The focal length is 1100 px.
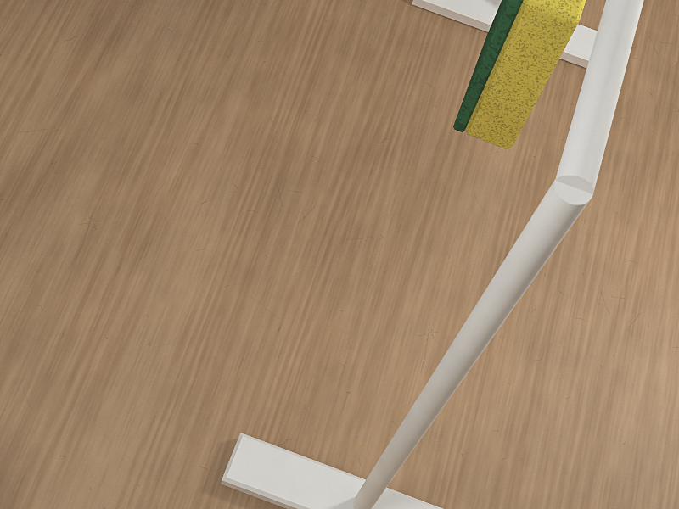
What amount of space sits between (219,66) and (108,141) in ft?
0.319

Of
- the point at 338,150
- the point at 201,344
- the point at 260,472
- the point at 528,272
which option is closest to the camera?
the point at 528,272

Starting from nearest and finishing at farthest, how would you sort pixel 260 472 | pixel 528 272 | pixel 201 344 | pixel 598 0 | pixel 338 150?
pixel 528 272 < pixel 260 472 < pixel 201 344 < pixel 338 150 < pixel 598 0

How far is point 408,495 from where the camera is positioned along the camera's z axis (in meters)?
0.648

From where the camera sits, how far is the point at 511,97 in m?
0.506

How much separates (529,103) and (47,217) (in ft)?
1.092

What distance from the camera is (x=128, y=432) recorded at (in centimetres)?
64.0

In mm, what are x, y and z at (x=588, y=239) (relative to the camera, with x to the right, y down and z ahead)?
(169, -10, 746)

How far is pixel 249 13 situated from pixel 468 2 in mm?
161

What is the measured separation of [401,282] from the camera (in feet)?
2.330

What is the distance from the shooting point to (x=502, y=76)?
19.56 inches

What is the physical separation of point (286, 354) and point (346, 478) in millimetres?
87

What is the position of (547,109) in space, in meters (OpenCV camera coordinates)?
(0.149, -0.104, 0.790)

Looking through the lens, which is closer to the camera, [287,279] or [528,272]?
[528,272]

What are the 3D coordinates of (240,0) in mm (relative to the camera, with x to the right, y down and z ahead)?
(-71, -183, 793)

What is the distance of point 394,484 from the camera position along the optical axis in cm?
65.0

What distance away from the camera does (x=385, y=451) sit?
1.762ft

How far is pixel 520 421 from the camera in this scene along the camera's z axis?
2.229ft

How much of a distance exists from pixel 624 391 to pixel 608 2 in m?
0.407

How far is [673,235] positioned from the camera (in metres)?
0.757

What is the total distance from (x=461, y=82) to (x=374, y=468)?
1.086 feet

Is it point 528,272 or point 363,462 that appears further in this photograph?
point 363,462

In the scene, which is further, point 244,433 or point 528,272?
point 244,433
